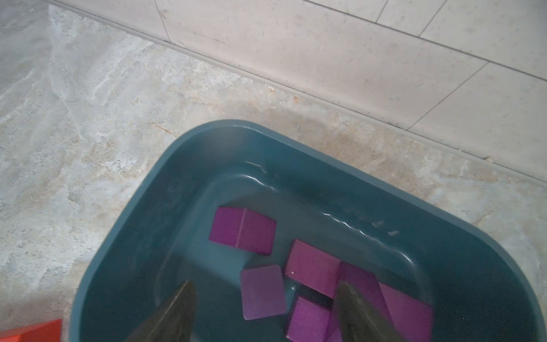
Q1. From the camera's viewpoint, is pixel (400, 84) closer in than pixel (54, 51)? True or false?
A1. True

Q2. Okay, pixel (426, 156) versus pixel (405, 249): which one's closer to the camera?
A2. pixel (405, 249)

